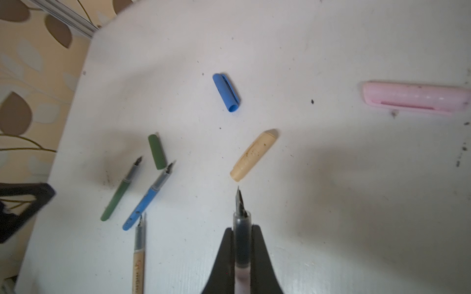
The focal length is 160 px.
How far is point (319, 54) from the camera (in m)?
0.167
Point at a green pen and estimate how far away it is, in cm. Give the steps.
Pixel: (126, 181)
Edge pixels: (103, 221), (141, 156)
Size in pixels = sqrt((141 - 103)^2 + (221 - 156)^2) = 75 px
Actual size ≈ 12.1 cm
Depth = focal length * actual size / size in pixels = 160 * 12.1 / 75 = 25.8 cm
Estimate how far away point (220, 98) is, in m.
0.216
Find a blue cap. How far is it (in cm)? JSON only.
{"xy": [229, 97], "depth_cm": 19.6}
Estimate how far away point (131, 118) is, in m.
0.312
